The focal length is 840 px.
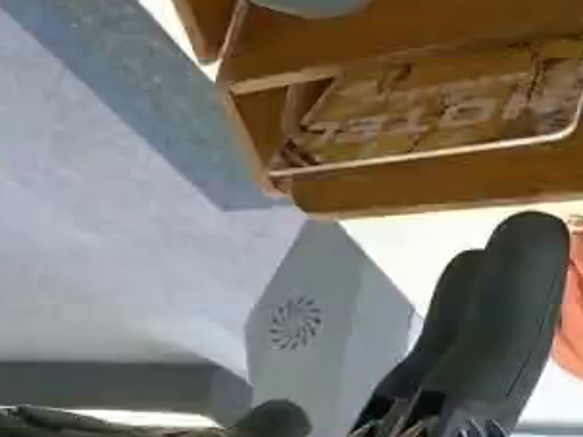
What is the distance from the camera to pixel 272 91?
19.7 cm

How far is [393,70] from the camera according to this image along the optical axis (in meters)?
0.17

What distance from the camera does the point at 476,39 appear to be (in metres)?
0.15

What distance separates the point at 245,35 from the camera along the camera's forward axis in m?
0.19

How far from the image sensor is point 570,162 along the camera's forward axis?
0.539 ft

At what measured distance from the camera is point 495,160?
17.4cm

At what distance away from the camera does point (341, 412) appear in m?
1.30
